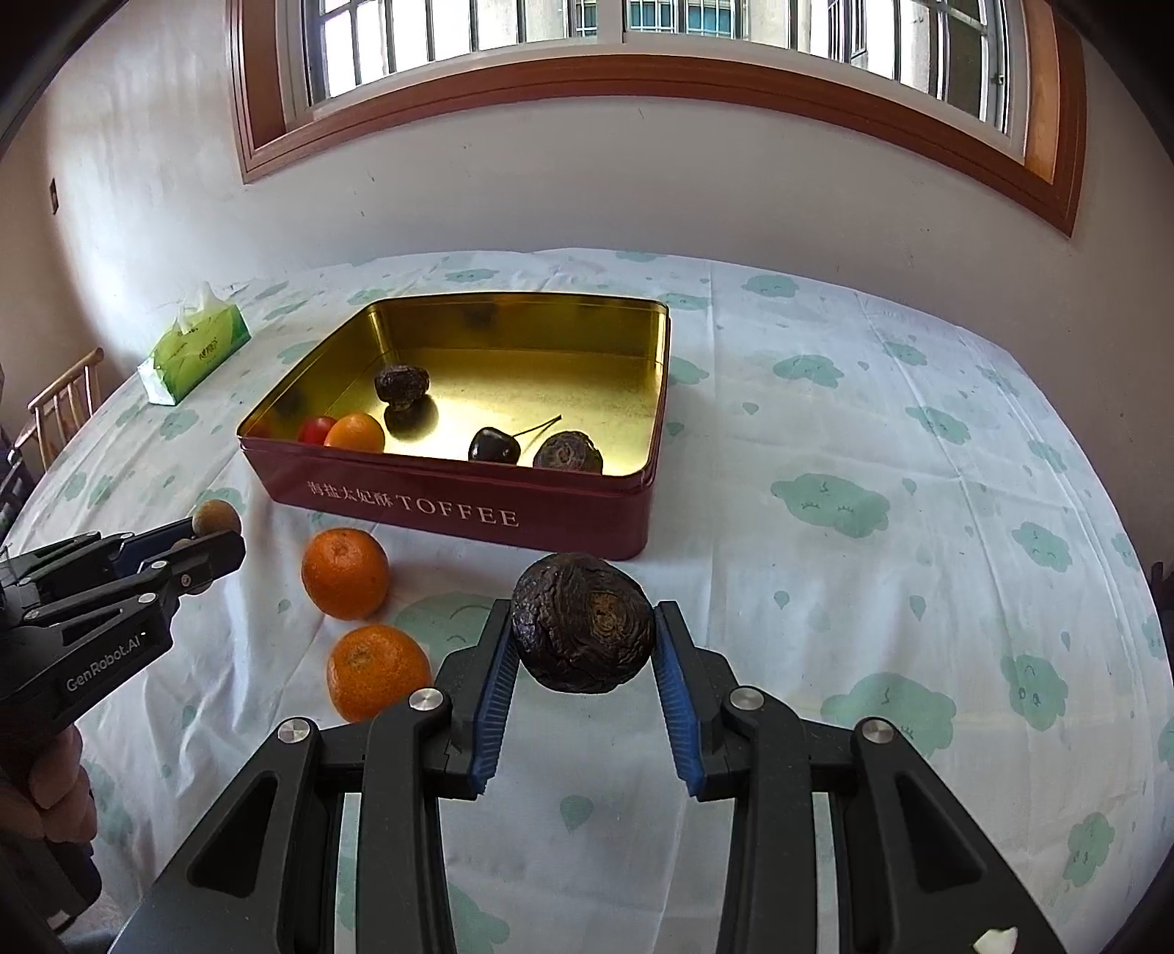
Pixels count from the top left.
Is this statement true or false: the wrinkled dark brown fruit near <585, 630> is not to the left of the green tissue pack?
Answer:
True
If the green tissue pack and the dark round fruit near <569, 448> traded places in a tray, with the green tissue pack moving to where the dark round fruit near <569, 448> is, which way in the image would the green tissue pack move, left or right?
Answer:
Right
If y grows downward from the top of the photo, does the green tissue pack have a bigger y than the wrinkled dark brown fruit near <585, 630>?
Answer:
No
